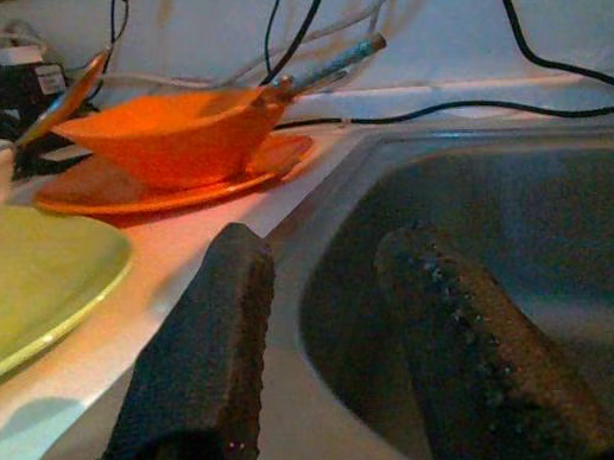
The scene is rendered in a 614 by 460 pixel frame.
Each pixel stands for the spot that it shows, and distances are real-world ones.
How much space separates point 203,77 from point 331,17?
0.181m

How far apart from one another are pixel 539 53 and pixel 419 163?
173mm

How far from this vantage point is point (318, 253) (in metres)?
0.261

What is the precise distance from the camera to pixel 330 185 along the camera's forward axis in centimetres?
35.8

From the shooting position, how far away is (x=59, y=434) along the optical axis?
151 millimetres

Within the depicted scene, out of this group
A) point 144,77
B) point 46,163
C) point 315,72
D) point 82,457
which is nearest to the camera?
point 82,457

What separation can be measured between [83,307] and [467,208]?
0.324m

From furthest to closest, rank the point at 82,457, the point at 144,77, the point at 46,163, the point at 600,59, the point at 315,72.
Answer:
the point at 144,77 > the point at 46,163 > the point at 600,59 > the point at 315,72 > the point at 82,457

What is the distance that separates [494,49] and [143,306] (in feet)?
1.381

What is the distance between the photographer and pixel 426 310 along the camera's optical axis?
77 millimetres

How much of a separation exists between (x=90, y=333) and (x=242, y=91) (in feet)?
1.047

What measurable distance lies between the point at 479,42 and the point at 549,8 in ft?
0.214

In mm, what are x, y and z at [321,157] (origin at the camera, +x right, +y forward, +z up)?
(13, 433, 67)

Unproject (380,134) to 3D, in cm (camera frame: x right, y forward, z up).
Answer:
(7.3, 47.1, 9.5)

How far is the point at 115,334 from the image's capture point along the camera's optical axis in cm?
20.1

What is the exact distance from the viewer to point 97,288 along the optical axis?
212 mm

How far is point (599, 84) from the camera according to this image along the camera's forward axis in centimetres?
44.3

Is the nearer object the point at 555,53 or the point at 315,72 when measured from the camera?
the point at 315,72

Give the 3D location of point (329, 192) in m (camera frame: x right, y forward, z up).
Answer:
(0.016, 0.345, 0.027)

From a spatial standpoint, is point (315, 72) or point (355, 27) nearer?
point (315, 72)

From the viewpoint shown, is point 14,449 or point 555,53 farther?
point 555,53

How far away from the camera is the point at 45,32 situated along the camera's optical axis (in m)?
0.671

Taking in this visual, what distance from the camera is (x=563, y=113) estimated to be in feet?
1.486
